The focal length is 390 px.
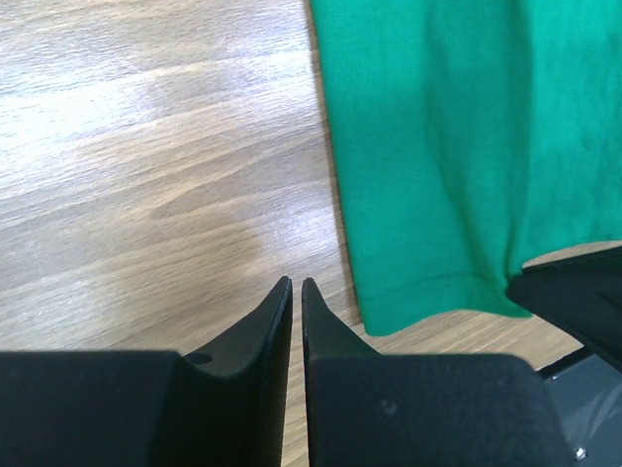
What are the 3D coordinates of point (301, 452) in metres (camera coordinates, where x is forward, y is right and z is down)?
(0.216, -0.006, 0.124)

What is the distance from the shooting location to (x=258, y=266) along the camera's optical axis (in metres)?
0.18

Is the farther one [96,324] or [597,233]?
[597,233]

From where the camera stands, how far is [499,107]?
205 mm

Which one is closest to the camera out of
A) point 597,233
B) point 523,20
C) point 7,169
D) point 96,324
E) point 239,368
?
point 239,368

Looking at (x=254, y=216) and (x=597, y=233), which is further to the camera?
(x=597, y=233)

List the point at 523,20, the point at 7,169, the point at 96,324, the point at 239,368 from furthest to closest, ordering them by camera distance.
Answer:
the point at 523,20, the point at 96,324, the point at 7,169, the point at 239,368

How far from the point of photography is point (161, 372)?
0.121 ft

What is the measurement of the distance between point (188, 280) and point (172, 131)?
0.07m

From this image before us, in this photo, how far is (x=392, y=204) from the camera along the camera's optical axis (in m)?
0.20

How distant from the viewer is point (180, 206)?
167 mm

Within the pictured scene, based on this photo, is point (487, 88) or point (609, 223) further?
point (609, 223)

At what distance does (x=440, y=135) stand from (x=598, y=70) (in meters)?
0.11

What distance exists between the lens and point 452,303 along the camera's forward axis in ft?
0.74

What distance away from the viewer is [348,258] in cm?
20.0

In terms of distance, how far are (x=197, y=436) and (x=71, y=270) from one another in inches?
5.49

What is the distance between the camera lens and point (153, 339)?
17.5cm

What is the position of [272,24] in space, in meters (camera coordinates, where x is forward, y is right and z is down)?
(0.164, -0.016, -0.089)

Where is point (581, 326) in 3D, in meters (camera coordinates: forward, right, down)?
(0.155, 0.110, 0.038)

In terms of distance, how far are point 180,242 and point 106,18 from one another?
91mm

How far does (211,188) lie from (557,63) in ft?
0.66

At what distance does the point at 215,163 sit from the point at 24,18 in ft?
0.27

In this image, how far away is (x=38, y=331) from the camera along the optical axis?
0.16m
